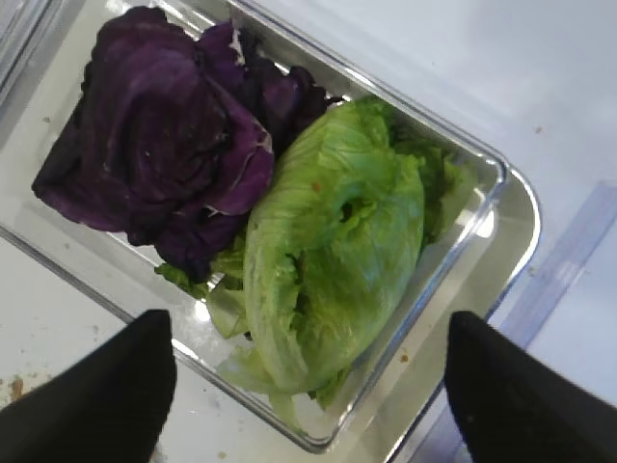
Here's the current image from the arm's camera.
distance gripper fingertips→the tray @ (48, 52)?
Around 21.7 centimeters.
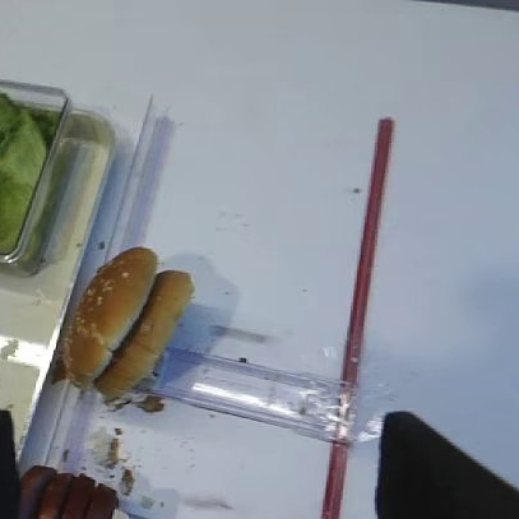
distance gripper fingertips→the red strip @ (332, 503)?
Around 29.7 centimeters.
